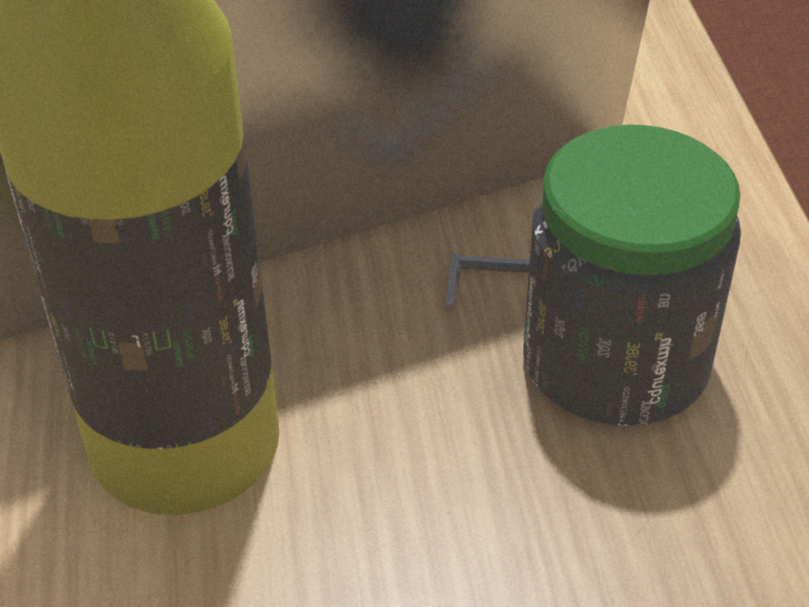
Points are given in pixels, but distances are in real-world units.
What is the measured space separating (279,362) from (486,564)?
0.130m

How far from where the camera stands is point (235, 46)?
510mm

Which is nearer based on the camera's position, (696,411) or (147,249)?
(147,249)

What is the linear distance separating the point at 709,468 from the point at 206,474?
0.633ft

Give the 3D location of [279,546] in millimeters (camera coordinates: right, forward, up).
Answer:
(-46, 506, -90)

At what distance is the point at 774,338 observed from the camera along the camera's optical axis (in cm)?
57.7

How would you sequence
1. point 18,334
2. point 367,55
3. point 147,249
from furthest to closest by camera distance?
point 18,334, point 367,55, point 147,249

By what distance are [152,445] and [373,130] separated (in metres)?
0.171

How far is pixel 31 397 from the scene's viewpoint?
1.832 ft

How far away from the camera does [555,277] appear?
1.645 feet

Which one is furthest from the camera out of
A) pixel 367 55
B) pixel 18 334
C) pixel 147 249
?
pixel 18 334

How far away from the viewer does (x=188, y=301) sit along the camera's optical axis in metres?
0.442

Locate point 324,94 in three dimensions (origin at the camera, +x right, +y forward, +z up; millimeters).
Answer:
(-32, 548, 84)

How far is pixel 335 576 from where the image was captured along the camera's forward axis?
1.628 ft

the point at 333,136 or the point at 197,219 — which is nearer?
the point at 197,219

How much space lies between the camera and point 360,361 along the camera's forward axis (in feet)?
1.871

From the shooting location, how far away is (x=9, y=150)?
1.332 feet

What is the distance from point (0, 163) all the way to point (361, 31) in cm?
14.6

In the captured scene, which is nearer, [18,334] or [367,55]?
[367,55]

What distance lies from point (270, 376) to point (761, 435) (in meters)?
0.195

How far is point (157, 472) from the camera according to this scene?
0.498m

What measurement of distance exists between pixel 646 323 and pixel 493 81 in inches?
5.69

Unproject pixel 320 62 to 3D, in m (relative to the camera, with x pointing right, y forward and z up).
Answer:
(-0.033, 0.534, 0.094)
